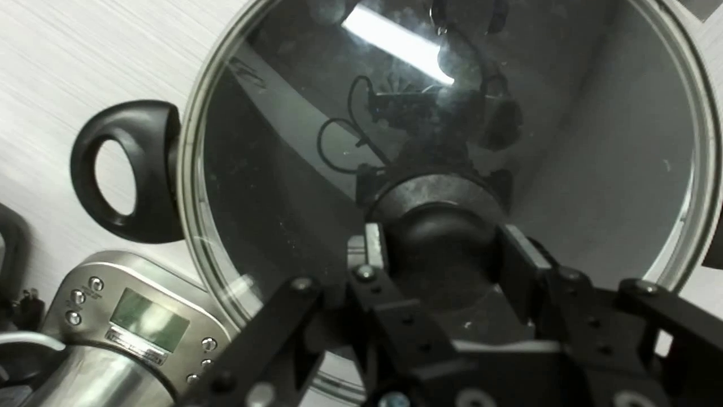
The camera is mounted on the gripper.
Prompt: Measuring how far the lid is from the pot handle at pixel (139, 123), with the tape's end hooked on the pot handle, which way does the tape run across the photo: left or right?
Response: Right.

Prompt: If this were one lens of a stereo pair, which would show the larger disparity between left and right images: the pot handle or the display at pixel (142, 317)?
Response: The pot handle.

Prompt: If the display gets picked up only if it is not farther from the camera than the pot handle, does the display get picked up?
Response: No.

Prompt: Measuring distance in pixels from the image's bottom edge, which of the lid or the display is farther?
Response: The lid.

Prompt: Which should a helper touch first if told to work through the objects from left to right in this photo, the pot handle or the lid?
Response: The pot handle.

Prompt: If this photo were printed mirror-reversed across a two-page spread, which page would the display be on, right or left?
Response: Right.

